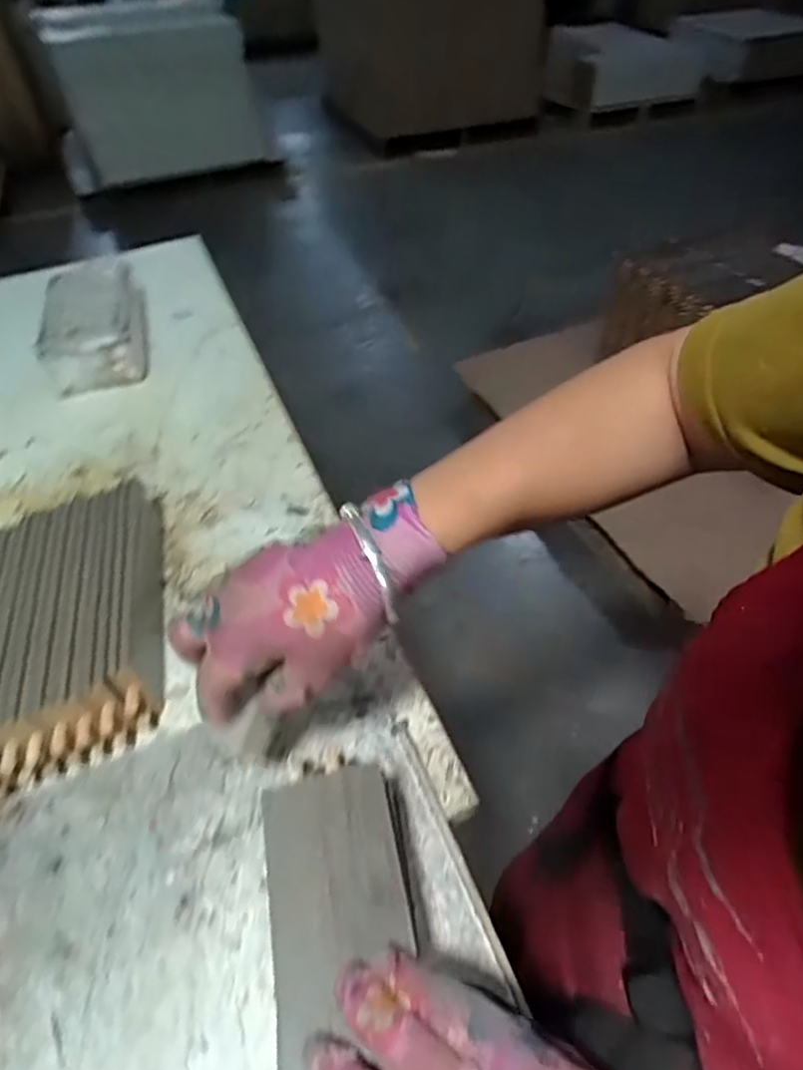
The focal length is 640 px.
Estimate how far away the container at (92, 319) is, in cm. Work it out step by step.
Opposite edges: (92, 259), (92, 392)
True span ≈ 17.5 cm
Apparent span = 392 − 259 = 133 px
Depth = focal length × true span / apparent span = 640 × 17.5 / 133 = 84.2 cm
